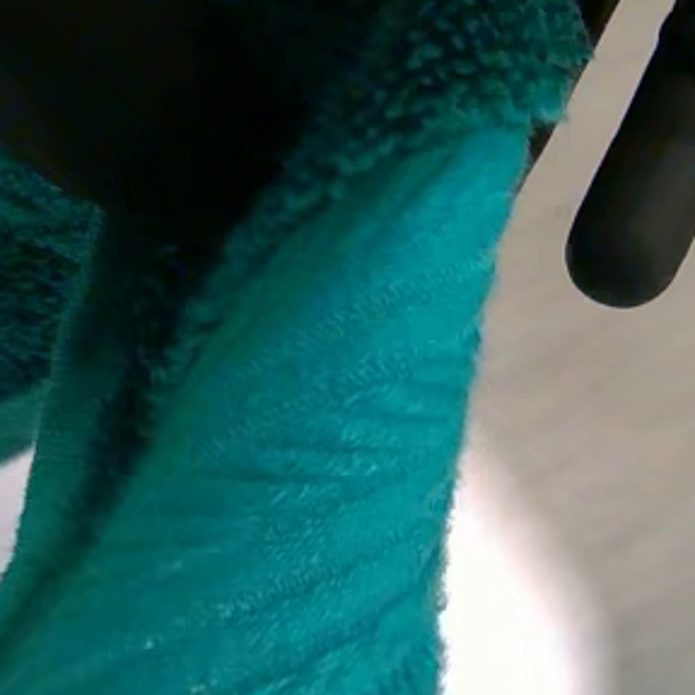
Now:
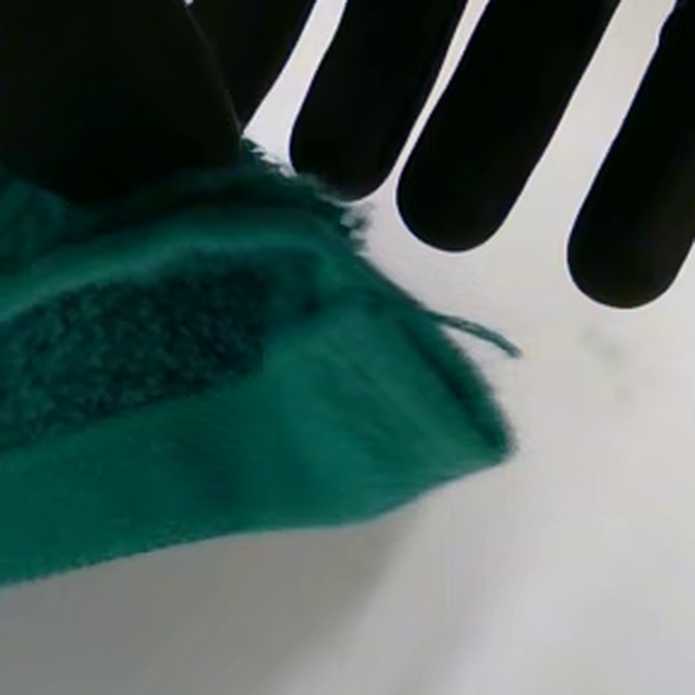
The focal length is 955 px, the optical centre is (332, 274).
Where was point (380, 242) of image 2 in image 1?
out of view
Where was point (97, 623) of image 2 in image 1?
out of view
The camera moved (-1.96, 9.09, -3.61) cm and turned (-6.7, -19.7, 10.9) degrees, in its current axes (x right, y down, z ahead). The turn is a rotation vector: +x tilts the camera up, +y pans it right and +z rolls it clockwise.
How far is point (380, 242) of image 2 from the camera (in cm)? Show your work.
Match in image 1: out of view, so can't triangulate
Estimated depth ≈ 32.3 cm
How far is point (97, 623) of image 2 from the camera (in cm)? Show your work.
Match in image 1: out of view, so can't triangulate
Estimated depth ≈ 21.2 cm
